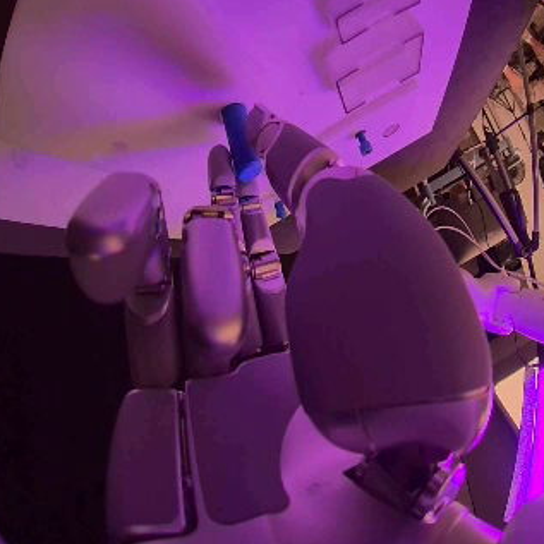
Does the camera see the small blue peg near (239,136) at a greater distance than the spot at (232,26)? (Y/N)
Y.
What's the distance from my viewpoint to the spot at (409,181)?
53 cm.
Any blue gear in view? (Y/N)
N.
